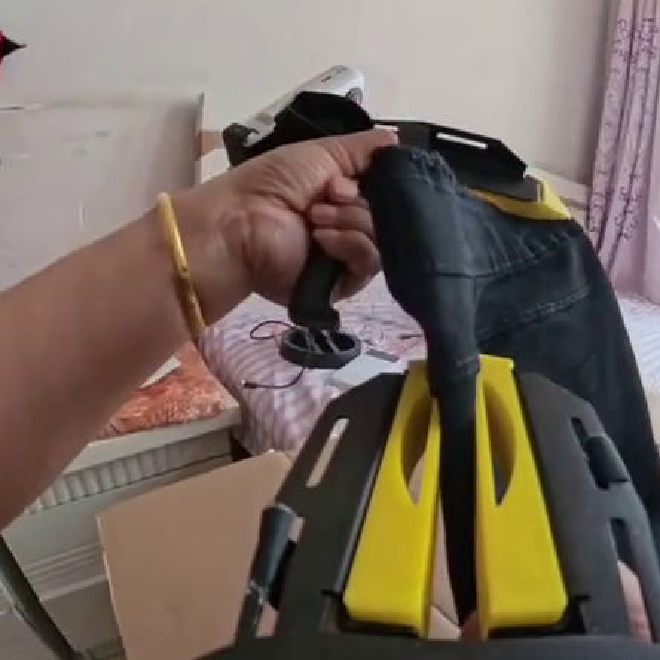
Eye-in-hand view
Range to the surface at (x=623, y=83) (feet)? Format: JSON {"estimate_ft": 13.5}
Measure the straight-line distance from the surface at (x=623, y=83) to the surface at (x=648, y=272). Give it in feet. Format: JSON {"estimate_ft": 8.7}
What's the depth of the surface at (x=540, y=110) in this frame (feet)? Format: JSON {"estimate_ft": 13.7}
